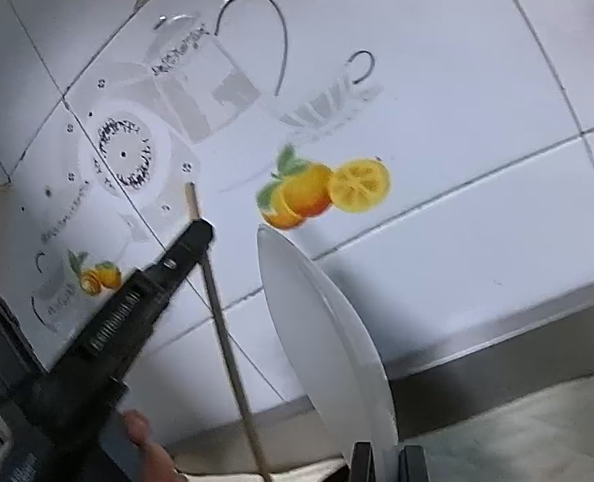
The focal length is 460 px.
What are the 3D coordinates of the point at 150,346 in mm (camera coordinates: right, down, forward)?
(-152, 100, 438)

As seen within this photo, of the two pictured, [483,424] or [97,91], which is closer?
[483,424]

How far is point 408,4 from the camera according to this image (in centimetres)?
26.3

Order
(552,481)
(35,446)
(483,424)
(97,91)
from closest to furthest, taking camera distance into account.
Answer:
(35,446) → (552,481) → (483,424) → (97,91)

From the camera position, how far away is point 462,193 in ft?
0.973

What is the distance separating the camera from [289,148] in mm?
322

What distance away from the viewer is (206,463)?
0.447 m

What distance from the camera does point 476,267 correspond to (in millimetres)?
312

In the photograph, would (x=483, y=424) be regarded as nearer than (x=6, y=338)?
No

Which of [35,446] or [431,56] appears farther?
[431,56]

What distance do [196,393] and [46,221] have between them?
0.239 metres

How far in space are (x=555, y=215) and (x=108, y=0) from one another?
0.388m

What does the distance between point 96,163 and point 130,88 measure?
7.6cm

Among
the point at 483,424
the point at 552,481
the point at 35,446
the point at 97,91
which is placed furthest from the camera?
the point at 97,91

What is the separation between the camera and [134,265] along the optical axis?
0.404 meters

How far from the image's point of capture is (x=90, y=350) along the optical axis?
17.9 centimetres

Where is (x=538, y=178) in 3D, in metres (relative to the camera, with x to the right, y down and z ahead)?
(0.159, -0.048, 0.276)

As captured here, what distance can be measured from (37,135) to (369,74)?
1.031ft

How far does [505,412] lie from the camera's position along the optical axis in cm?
30.9

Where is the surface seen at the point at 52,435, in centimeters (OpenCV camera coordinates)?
(-10.7, 7.3, 15.9)

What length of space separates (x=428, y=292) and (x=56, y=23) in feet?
1.330

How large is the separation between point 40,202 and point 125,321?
11.71 inches

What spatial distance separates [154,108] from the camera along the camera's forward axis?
0.341m
